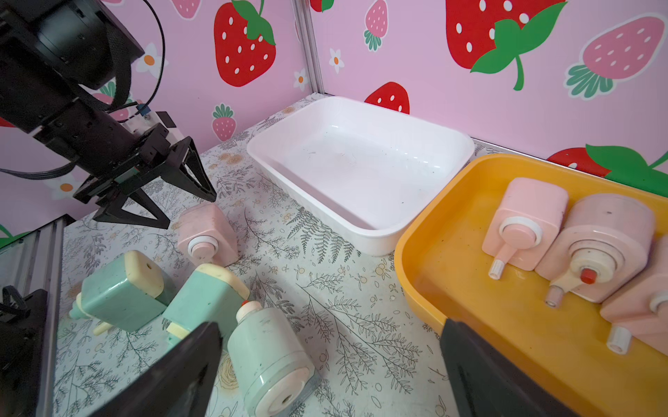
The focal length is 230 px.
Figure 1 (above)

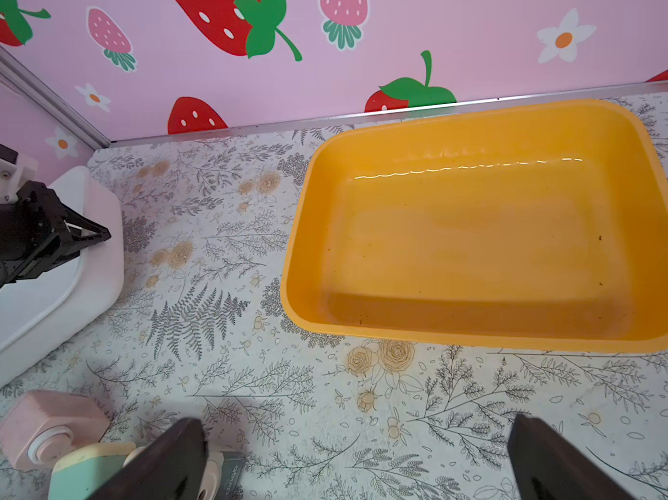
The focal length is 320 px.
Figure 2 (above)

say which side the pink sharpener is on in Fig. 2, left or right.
left

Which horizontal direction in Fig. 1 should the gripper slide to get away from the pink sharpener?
left

